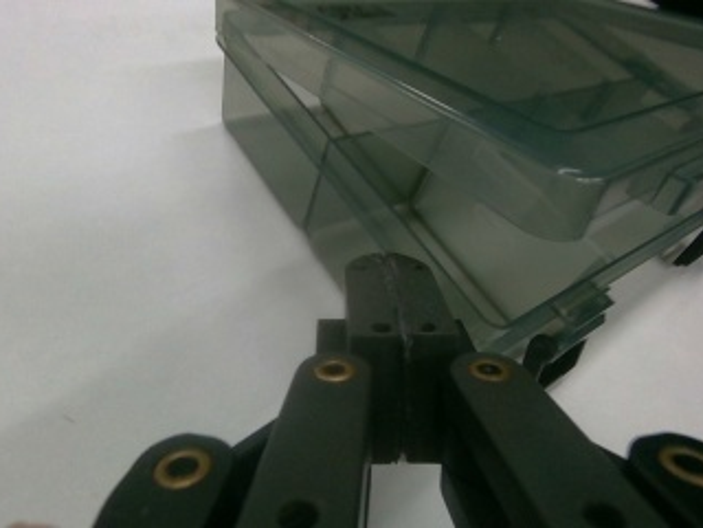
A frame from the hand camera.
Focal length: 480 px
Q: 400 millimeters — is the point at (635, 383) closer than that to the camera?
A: yep
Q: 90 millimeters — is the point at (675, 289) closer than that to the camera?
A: nope
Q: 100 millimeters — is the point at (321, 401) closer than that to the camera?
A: yep
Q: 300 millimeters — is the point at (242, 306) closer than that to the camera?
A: yep
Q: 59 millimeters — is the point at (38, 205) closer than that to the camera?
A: nope
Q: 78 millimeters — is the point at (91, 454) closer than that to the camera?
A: nope
